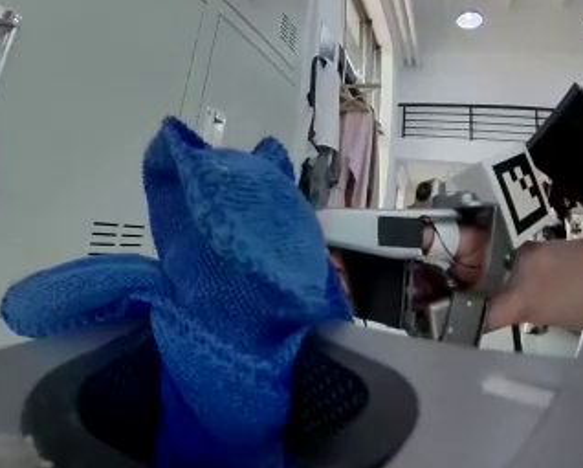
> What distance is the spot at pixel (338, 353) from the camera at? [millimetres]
85 millimetres
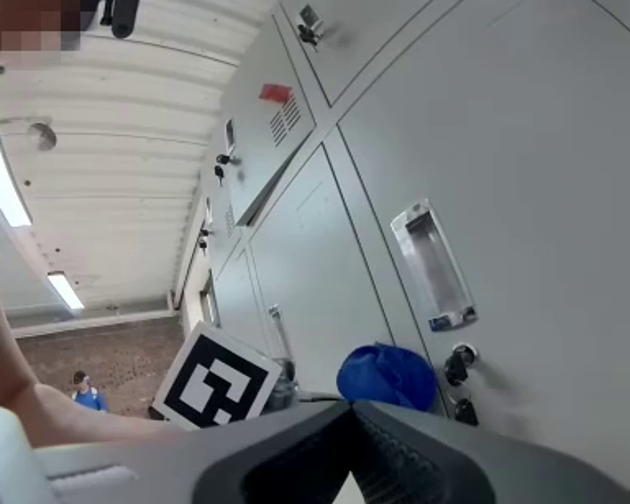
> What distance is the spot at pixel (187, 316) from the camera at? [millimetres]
3958 millimetres
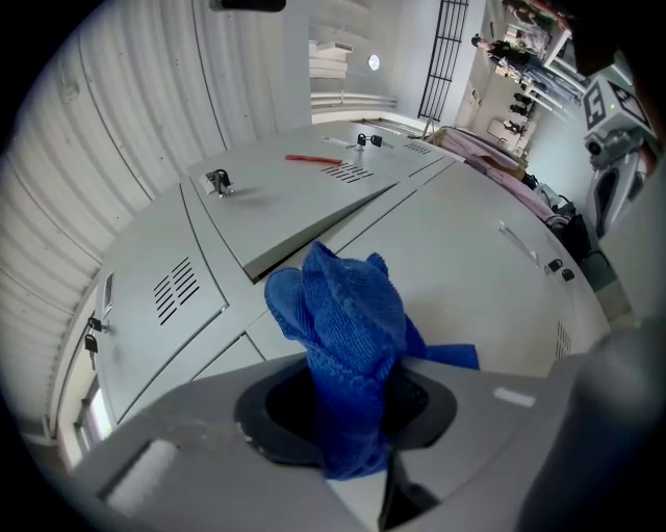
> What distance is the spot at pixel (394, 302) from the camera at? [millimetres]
84 millimetres
